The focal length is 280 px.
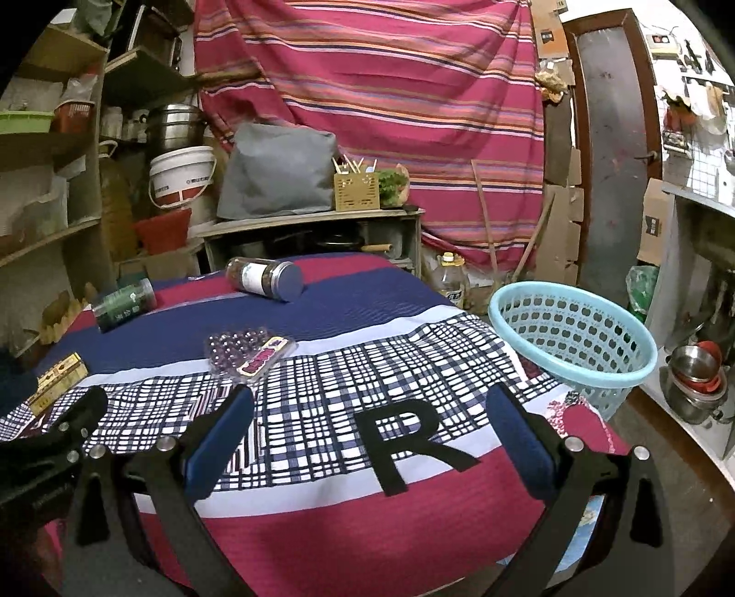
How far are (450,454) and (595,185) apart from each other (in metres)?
1.750

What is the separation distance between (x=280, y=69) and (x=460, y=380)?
1.374 metres

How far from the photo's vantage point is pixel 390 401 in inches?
8.44

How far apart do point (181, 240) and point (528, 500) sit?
41.47 inches

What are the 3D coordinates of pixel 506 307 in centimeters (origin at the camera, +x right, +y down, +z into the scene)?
(19.5, 0.8, 37.0)

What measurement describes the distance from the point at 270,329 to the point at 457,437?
0.249 metres

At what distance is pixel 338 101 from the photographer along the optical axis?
3.339 feet

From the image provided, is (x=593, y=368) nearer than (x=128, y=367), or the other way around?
(x=128, y=367)

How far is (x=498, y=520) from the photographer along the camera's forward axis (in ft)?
0.362

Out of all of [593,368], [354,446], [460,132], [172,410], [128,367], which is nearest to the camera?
[354,446]

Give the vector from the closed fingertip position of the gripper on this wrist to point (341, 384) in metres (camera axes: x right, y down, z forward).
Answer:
(-0.024, 0.033, 0.103)

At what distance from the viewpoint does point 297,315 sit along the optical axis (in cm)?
36.3

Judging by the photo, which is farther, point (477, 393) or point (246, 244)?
point (246, 244)

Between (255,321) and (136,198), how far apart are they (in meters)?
1.059

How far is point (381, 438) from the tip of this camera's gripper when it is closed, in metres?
0.080

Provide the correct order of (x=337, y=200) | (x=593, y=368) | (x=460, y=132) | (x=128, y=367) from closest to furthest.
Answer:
(x=128, y=367), (x=593, y=368), (x=337, y=200), (x=460, y=132)

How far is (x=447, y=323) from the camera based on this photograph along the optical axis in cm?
30.9

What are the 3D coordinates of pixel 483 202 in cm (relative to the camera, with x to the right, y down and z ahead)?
(61.7, -53.4, 136.6)

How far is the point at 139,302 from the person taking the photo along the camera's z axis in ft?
1.234

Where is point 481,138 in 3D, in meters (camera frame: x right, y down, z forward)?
(0.600, -0.870, 1.247)

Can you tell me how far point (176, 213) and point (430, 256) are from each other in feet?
3.679

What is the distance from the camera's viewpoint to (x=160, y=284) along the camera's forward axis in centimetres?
49.4

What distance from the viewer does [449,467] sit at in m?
0.152

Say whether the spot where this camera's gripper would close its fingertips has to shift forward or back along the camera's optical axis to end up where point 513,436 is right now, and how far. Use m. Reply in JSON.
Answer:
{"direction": "back", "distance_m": 0.049}

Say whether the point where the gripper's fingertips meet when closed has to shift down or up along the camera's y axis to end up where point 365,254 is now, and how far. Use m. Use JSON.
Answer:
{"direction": "up", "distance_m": 0.133}

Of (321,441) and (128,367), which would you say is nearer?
(321,441)

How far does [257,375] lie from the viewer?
0.795 ft
